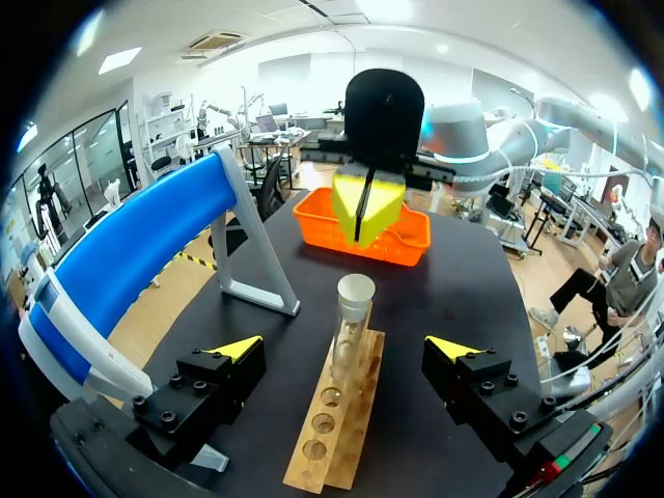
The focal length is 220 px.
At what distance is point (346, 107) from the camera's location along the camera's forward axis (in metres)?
0.157

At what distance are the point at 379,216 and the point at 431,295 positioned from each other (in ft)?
1.104

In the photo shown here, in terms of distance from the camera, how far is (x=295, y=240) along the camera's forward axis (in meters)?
0.523

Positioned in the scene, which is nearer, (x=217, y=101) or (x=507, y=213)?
(x=507, y=213)

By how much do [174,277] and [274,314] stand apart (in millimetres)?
1652

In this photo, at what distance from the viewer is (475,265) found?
47.7cm

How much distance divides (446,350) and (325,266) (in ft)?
1.273

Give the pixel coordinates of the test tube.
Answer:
(352, 324)

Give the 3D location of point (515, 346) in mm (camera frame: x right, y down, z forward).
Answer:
(332, 166, 300)

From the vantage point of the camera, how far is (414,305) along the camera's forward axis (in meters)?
0.384

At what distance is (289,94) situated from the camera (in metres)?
4.374

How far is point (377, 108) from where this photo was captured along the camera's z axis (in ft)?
0.491

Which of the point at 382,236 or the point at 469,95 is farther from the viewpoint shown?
the point at 469,95

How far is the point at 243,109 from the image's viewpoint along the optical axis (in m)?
2.317

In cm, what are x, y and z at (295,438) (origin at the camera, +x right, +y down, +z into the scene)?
(-5.9, 22.8, 20.8)

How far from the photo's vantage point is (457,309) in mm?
375

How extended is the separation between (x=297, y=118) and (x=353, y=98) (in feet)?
17.667

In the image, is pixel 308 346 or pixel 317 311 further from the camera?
pixel 317 311
